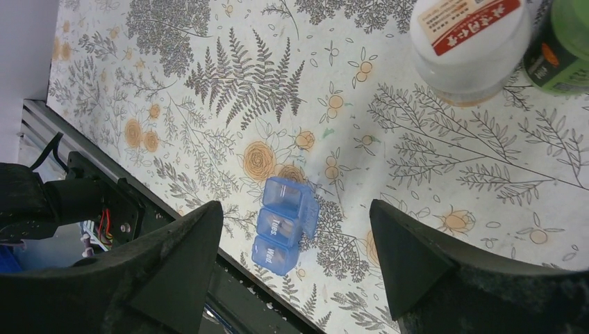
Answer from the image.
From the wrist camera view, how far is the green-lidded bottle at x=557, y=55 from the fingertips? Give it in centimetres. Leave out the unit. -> 13.5
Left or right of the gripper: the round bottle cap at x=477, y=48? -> right
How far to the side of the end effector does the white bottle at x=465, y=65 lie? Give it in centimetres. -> right 6.6
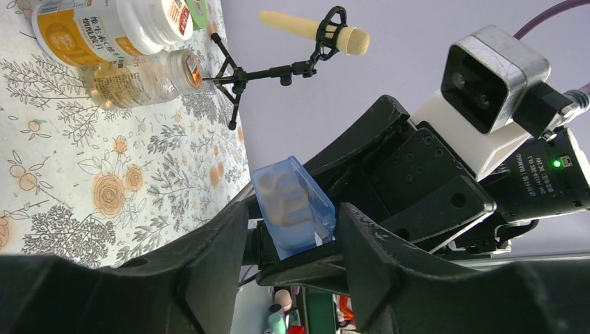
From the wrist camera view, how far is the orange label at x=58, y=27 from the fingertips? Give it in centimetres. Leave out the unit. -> 23.1
